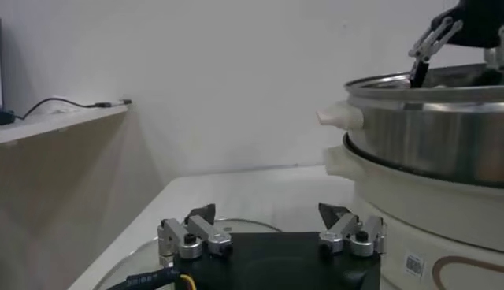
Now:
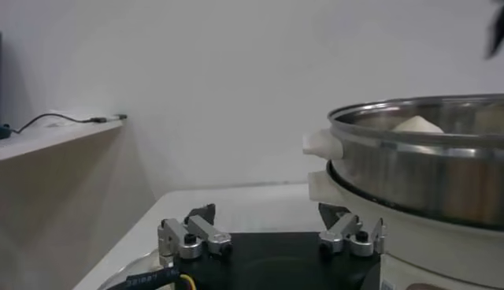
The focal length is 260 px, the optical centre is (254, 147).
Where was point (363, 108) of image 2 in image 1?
[381, 80]
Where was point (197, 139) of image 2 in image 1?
[203, 123]
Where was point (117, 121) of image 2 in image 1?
[122, 106]
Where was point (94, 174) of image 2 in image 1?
[101, 161]
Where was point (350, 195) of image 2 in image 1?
[370, 166]
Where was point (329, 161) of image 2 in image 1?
[346, 136]
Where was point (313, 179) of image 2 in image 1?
[330, 154]
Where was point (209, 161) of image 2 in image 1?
[216, 145]
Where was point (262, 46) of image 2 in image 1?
[268, 23]
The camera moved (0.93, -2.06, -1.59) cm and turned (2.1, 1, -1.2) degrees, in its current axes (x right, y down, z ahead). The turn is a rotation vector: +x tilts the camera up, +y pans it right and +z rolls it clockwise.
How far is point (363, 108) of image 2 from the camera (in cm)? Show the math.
In image 1: (381, 80)
Lens distortion: small
With the camera's turn undone = (381, 80) rotated by (-2.1, -1, 1.2) degrees = (376, 93)
Disparity in y = 93 - 108 = -15 px
Pixels from centre = 93 - 147 = -54 px
Depth = (focal length * move down - pixels from centre * move ahead) / disparity = (260 * (-2.06) - (-54) * (-1.59)) / (-15) = (-535.6 - 85.86) / (-15) = -621.46 / (-15) = 41.4 cm
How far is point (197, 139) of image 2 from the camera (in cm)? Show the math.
In image 1: (203, 123)
Lens distortion: small
With the camera's turn undone = (203, 123) rotated by (-2.1, -1, 1.2) degrees = (199, 131)
Disparity in y = 131 - 139 = -8 px, too small to triangulate
Depth: about 68.8 cm
